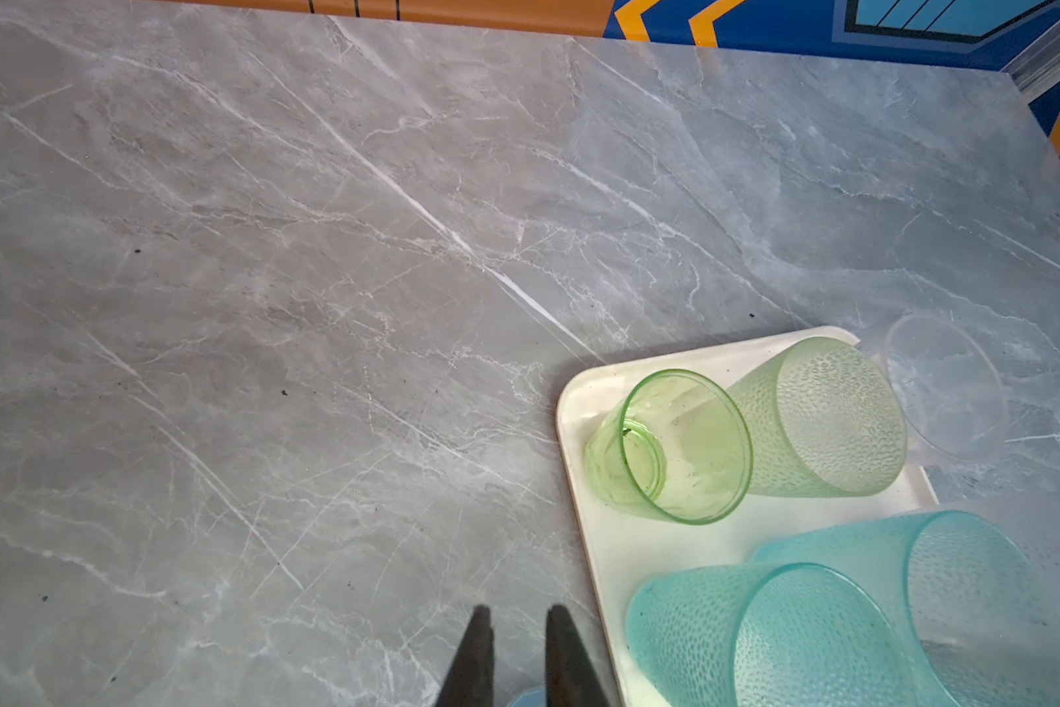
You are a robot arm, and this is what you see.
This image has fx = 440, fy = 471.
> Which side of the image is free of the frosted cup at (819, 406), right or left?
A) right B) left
B
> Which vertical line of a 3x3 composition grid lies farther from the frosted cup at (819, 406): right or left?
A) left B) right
A
